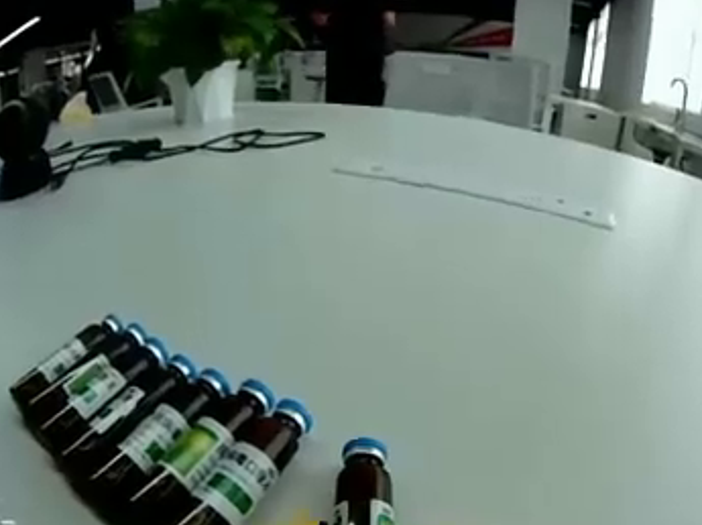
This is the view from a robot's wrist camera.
1. what depth is the white table seen at x=562, y=351 at
A. 10 centimetres
B. 20 centimetres
C. 39 centimetres
B
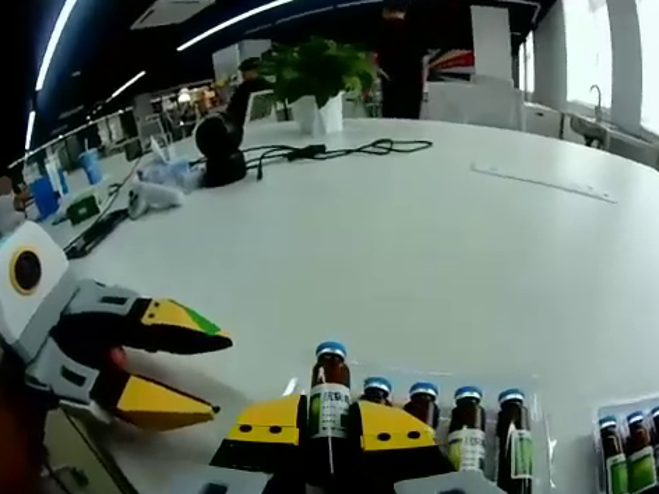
2. what depth is the white table seen at x=411, y=249 at
A. 27 centimetres
B. 76 centimetres
C. 46 centimetres
A
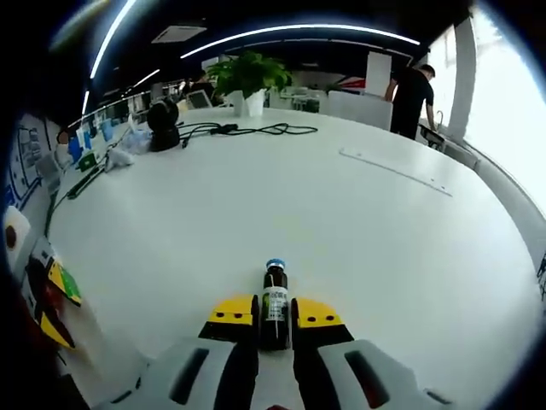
3. what depth is the medicine bottle seen at x=275, y=299 at
A. 10 centimetres
B. 5 centimetres
A
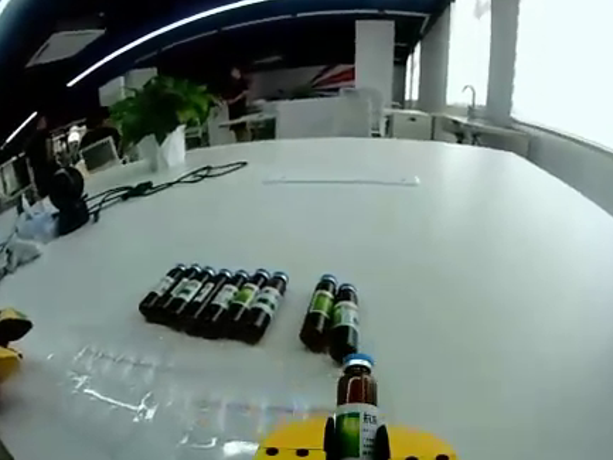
4. what depth is the table seen at x=497, y=297 at
A. 22 centimetres
B. 146 centimetres
C. 41 centimetres
D. 77 centimetres
A
